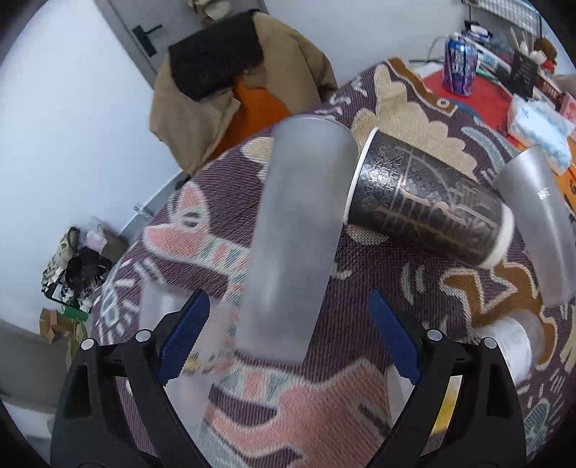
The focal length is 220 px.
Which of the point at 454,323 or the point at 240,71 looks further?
the point at 240,71

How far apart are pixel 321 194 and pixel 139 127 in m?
1.413

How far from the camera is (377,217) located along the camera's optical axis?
0.150 meters

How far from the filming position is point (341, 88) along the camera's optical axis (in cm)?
27.1

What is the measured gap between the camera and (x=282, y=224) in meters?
0.155

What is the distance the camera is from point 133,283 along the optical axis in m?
0.212

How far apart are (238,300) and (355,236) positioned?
13.0 centimetres

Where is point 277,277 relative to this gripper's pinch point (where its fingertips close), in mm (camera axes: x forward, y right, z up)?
(16, -7, 4)

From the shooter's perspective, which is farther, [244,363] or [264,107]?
[264,107]

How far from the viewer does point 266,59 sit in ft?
1.601

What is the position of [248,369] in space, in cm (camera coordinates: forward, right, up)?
(17.4, -3.7, -12.9)

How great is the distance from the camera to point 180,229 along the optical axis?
231 millimetres

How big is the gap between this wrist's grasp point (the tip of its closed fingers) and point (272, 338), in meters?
0.040

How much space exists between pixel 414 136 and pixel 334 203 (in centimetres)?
18.6

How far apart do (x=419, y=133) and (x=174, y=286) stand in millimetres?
361

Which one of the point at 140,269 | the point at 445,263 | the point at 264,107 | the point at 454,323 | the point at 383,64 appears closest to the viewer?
the point at 454,323

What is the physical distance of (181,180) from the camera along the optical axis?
4.643ft

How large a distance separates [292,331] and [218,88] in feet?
2.322

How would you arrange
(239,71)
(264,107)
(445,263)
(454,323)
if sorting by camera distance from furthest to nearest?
1. (264,107)
2. (239,71)
3. (445,263)
4. (454,323)

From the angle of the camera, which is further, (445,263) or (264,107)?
(264,107)

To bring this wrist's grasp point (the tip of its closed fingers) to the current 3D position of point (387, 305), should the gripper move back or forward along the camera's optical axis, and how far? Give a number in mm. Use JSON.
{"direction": "back", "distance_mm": 37}

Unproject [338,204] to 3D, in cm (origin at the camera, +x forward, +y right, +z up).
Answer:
(16.0, 3.7, 1.9)

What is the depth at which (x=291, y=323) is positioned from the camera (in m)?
0.142

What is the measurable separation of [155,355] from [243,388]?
5.75 inches

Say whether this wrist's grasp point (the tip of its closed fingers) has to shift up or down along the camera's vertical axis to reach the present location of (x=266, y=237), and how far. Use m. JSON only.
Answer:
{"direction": "up", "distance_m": 0.030}

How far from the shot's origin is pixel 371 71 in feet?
0.847

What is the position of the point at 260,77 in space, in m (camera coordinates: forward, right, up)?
(0.548, -0.082, 0.459)
